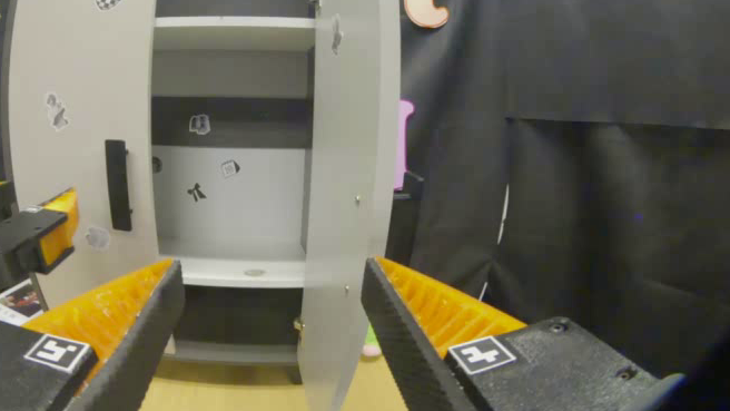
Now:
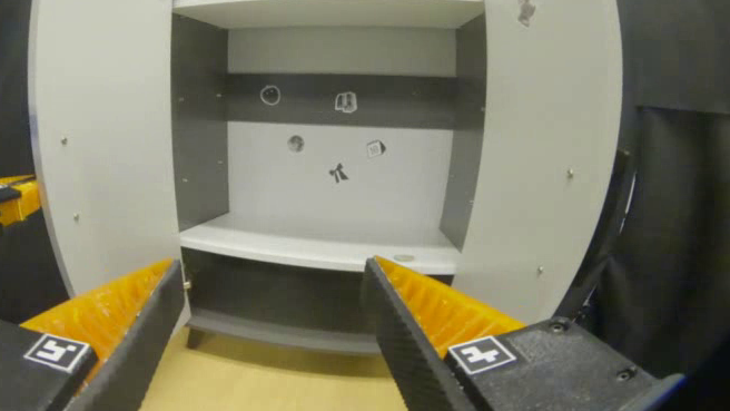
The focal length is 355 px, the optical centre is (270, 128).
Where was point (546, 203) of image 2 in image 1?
[350, 224]
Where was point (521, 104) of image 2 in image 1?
[334, 128]
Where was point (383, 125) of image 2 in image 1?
[237, 145]
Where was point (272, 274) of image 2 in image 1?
hidden
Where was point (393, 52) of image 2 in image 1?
[245, 75]
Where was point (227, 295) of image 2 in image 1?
hidden
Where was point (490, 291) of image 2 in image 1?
[325, 304]
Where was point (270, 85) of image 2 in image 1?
hidden
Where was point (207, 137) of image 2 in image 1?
hidden
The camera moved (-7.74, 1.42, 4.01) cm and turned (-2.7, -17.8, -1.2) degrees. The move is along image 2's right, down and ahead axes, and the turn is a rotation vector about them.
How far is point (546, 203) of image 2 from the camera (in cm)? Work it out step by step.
In image 1: (350, 224)
Lens distortion: too large to triangulate
Estimated depth ~ 23.3 cm
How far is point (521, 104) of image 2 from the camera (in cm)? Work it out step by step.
In image 1: (334, 128)
Lens distortion: too large to triangulate
Estimated depth ~ 30.6 cm
